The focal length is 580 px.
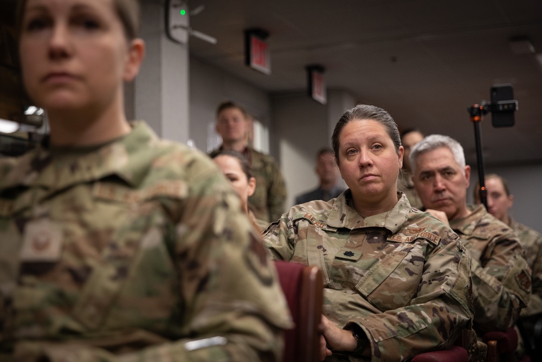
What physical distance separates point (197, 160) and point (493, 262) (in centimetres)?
211

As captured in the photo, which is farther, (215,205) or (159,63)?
(159,63)

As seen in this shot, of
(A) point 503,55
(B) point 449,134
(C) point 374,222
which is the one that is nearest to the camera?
(C) point 374,222

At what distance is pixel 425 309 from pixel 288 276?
648mm

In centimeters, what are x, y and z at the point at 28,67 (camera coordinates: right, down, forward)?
(-39, -18, 92)

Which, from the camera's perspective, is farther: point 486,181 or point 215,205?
point 486,181

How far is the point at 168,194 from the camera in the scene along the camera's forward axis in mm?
917

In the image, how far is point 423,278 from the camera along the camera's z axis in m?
1.86

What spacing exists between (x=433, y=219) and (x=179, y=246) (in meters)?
1.32

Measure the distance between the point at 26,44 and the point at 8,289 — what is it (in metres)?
0.39

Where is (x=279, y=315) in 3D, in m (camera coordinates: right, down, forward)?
(0.01, 0.21, 0.89)

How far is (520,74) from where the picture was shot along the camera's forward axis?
7.68 m

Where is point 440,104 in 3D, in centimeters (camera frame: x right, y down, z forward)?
(275, -124, 934)

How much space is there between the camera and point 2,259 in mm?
926

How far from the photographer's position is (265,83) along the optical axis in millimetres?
8102

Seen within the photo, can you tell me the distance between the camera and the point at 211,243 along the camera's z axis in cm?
89

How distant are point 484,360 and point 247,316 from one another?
1689mm

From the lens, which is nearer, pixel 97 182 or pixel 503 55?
pixel 97 182

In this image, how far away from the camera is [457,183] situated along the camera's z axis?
2879mm

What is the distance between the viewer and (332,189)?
586 cm

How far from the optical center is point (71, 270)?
0.89 m

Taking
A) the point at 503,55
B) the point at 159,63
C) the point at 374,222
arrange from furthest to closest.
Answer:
the point at 503,55 > the point at 159,63 > the point at 374,222

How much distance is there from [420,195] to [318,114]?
18.7ft
